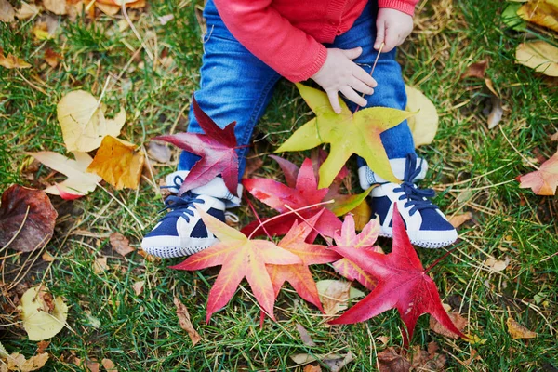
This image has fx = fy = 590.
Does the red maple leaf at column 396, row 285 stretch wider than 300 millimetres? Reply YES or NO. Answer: NO.
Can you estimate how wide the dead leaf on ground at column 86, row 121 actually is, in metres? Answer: Approx. 0.077 metres.
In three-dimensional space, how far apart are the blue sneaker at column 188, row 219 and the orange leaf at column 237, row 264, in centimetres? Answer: Approx. 7.8 centimetres.
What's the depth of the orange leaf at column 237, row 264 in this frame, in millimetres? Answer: Approx. 591 millimetres.
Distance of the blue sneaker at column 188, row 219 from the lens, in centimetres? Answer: Approx. 62.6 centimetres.
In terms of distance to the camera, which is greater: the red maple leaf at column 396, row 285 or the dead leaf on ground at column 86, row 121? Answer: The dead leaf on ground.
